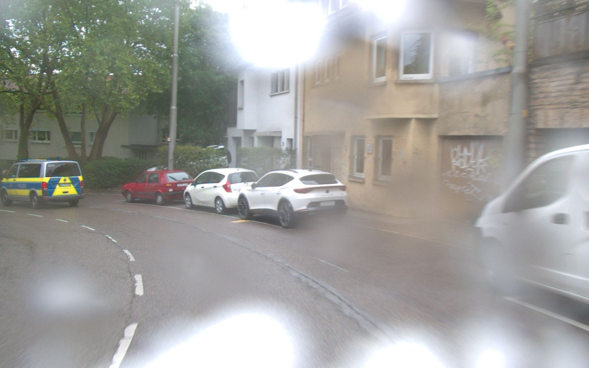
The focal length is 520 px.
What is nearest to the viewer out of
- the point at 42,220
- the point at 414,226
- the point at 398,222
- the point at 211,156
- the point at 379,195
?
the point at 414,226

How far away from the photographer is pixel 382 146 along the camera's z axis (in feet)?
54.0

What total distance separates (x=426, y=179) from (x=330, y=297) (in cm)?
910

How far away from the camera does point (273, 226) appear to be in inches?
570

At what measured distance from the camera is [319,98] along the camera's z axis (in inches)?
804

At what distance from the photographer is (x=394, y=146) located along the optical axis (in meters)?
15.4

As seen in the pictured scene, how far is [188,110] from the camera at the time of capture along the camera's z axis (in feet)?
122

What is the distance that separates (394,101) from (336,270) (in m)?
7.72

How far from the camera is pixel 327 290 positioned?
6.91 meters

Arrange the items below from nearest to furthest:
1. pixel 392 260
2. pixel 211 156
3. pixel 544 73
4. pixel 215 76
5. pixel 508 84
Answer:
pixel 392 260
pixel 544 73
pixel 508 84
pixel 211 156
pixel 215 76

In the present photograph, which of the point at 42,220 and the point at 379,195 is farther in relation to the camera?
the point at 42,220

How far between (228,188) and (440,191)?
7.18 metres

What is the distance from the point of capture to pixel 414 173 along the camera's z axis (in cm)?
1468

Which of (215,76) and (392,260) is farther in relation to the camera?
(215,76)

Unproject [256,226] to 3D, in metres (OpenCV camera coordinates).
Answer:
(-1.08, 1.13, 14.50)

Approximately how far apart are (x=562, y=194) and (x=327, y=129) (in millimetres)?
14455

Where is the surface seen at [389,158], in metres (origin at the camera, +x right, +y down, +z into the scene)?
(3.39, -0.87, 18.39)

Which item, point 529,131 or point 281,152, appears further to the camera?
point 281,152

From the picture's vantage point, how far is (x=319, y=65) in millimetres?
20919

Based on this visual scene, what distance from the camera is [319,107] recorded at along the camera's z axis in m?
20.4

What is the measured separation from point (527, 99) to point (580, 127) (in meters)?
1.23

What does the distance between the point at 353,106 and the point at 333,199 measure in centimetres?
519

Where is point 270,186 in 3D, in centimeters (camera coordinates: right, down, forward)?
(-68, 7, 1484)
